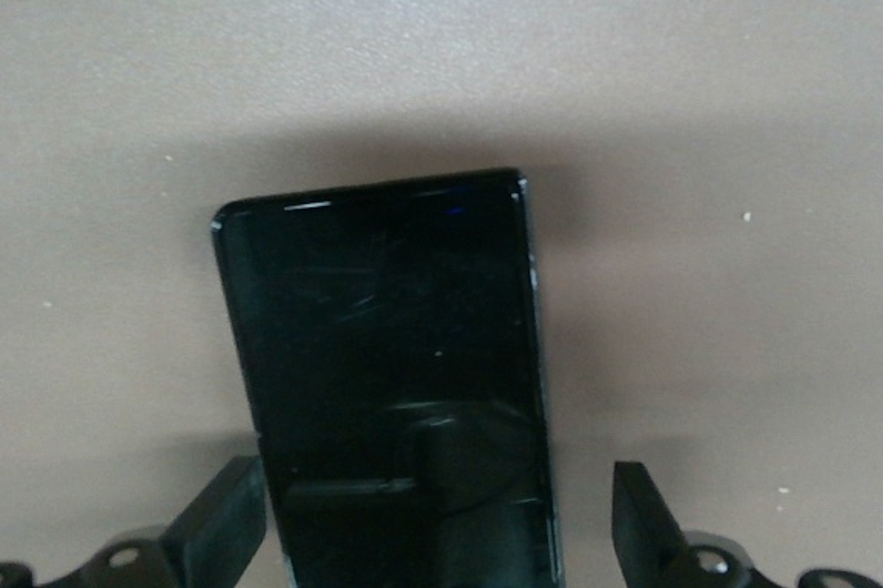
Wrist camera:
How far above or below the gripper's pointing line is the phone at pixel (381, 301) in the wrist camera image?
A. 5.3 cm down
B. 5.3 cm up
B.
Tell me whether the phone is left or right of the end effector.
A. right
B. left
B.
